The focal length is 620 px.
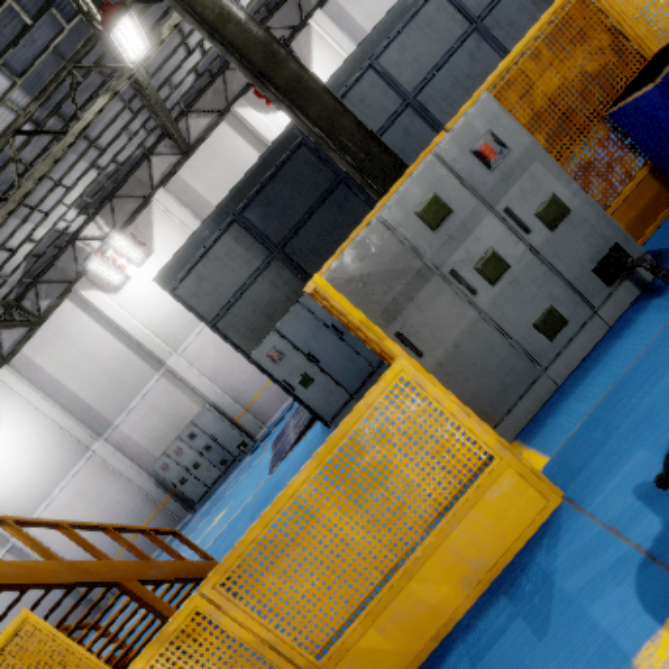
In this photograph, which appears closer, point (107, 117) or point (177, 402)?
point (107, 117)

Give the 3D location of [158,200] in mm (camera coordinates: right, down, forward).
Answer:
(-5815, -4382, 21397)

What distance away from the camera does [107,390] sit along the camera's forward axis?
21735 mm

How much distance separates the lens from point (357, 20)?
21877 mm

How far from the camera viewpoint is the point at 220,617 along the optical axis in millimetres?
3943

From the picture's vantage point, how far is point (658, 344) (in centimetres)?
452

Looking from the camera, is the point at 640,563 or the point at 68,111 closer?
the point at 640,563

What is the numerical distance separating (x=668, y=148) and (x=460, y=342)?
2.61m

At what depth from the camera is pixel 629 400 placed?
14.1 ft

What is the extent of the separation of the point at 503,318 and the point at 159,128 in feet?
61.0

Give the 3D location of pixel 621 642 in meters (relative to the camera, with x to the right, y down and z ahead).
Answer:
(1.39, 1.49, 2.83)

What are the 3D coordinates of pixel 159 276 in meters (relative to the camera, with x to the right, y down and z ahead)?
(-3.32, -1.07, 12.25)

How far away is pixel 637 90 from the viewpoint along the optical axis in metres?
5.32

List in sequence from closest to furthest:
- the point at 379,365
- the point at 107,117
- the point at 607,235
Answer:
the point at 607,235 < the point at 379,365 < the point at 107,117

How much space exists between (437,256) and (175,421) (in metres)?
18.3

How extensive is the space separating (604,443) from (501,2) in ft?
36.9

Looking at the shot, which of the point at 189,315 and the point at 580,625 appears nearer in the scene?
the point at 580,625

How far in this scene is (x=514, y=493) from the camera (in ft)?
13.4

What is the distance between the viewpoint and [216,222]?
40.3 feet

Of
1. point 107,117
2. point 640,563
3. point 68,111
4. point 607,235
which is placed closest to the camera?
point 640,563

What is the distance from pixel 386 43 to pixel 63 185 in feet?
33.9

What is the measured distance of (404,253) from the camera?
5.20 m

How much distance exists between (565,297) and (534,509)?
2048mm
